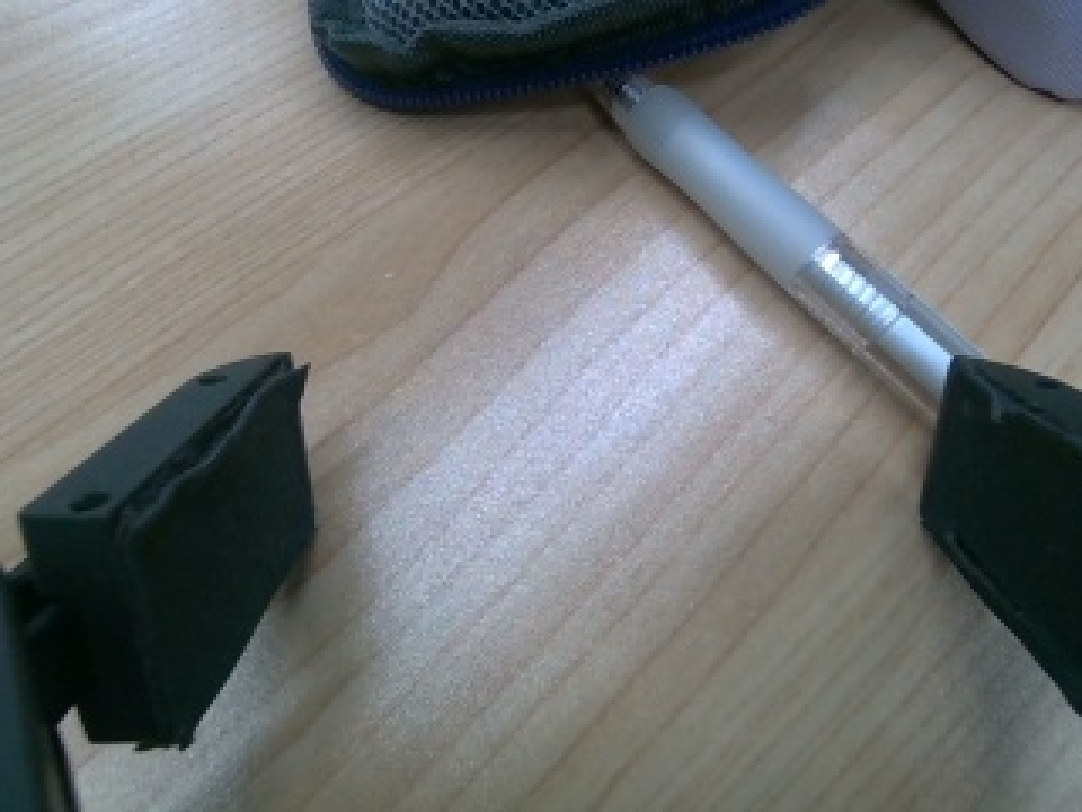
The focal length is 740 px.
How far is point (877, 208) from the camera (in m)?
0.12
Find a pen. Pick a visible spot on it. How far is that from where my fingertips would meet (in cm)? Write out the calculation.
Where the fingertips would meet: at (634, 455), depth ≈ 11.4 cm
Pen: at (890, 329), depth ≈ 10.3 cm
Ahead = object depth - fingertip depth = 10.3 - 11.4 = -1.1 cm
Right of the fingertips ≈ 3.5 cm
Down from the fingertips ≈ -1.8 cm
Distance = sqrt(ahead^2 + right^2 + down^2) = sqrt((-1.1)^2 + 3.5^2 + (-1.8)^2) = 4.1 cm
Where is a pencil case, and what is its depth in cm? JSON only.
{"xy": [420, 55], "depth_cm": 11.5}
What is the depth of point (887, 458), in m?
0.10
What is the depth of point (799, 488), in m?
0.10
